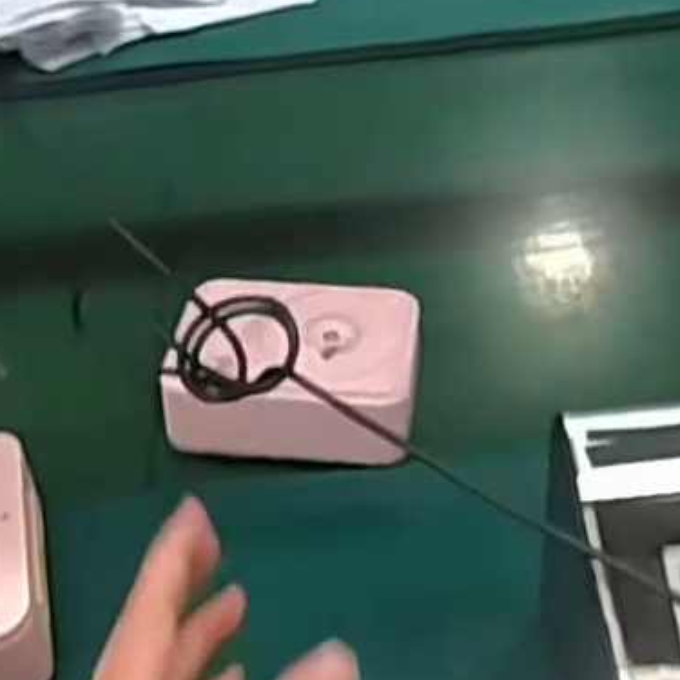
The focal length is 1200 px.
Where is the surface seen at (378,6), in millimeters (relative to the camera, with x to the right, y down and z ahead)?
(31, -270, 961)

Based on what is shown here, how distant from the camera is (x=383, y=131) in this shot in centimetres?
98.5

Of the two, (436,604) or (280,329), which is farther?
(436,604)

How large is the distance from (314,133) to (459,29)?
0.145 metres

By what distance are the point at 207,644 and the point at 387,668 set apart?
0.090 m

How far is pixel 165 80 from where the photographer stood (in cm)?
95.3

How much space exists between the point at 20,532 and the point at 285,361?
16.2 cm

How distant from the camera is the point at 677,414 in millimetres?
431

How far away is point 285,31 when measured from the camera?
3.114ft

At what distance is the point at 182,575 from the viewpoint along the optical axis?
42.1 cm

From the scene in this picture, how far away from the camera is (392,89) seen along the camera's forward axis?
0.970 metres

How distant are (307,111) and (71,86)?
0.625ft

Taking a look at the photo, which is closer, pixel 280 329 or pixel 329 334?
pixel 280 329

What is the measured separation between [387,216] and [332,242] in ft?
0.173

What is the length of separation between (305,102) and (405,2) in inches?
4.51

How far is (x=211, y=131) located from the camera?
0.980 meters

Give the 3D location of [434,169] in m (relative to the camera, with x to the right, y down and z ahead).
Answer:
(0.078, -0.142, 0.990)

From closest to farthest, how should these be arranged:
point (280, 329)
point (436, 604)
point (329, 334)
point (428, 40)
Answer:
point (280, 329)
point (436, 604)
point (329, 334)
point (428, 40)

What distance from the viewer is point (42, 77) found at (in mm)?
912

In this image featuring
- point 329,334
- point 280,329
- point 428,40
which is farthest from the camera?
point 428,40

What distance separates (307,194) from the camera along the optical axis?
1.012 m

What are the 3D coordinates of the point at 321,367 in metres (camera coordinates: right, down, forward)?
(-0.009, 0.013, 0.602)
